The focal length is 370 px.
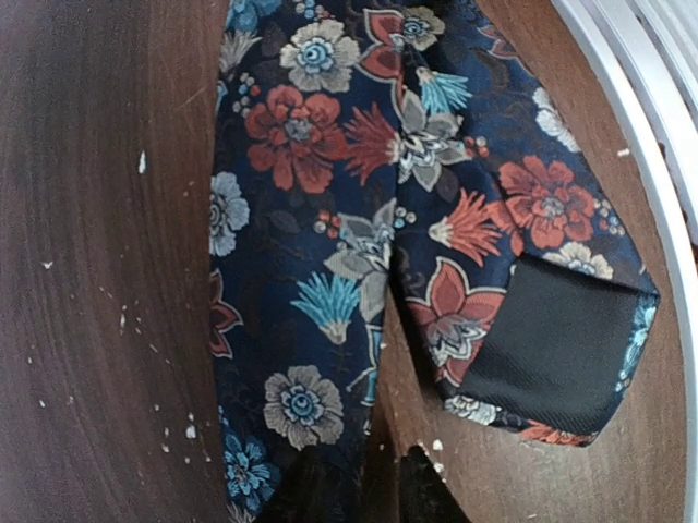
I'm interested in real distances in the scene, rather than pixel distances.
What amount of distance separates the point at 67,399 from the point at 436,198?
17.2 cm

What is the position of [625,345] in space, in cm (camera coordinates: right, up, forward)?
(8.4, -2.3, 9.3)

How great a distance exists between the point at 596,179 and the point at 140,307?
167 millimetres

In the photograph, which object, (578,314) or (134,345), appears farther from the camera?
(134,345)

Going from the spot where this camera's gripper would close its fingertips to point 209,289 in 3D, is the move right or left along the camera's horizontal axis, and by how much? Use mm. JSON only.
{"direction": "left", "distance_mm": 47}

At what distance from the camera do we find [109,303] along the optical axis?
0.398 ft

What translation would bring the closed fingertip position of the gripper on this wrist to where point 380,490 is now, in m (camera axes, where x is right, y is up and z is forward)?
(0.006, -0.020, 0.015)

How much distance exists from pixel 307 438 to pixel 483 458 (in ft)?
0.192

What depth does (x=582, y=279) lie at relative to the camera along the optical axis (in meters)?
0.097

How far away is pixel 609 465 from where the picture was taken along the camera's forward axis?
0.101 metres

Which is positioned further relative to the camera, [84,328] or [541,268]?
[84,328]

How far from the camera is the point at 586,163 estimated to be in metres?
0.103

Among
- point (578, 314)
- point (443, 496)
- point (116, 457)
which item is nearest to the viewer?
point (443, 496)

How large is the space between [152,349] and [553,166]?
152 mm

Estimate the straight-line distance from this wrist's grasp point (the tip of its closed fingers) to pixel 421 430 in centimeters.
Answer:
2.5

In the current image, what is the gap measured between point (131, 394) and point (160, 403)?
15mm

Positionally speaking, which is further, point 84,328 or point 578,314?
point 84,328

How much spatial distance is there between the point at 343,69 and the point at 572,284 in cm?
9.1

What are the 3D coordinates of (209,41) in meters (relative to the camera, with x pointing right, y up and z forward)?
(-0.063, 0.097, 0.125)

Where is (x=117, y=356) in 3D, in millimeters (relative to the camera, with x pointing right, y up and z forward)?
(-94, -33, 120)

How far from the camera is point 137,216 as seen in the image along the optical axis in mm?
122

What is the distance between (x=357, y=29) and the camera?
87 mm

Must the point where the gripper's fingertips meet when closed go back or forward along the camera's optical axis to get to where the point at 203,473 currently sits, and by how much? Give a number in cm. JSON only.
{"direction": "forward", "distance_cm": 2.1}

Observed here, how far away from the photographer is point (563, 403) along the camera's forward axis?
0.095 metres

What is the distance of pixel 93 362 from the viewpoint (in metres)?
0.121

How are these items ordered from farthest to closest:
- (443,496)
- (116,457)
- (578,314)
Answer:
(116,457) → (578,314) → (443,496)

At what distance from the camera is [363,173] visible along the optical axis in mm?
99
